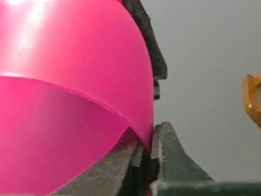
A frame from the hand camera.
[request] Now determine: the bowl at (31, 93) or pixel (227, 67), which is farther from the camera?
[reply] pixel (227, 67)
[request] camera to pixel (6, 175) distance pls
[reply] 16.3 cm
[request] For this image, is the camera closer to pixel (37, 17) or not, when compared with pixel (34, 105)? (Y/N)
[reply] Y
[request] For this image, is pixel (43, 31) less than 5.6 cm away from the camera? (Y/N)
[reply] N
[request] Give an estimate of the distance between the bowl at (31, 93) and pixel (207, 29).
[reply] 54.4 cm
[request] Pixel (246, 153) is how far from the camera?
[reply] 74.2 cm
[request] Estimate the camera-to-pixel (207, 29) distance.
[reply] 67.7 cm
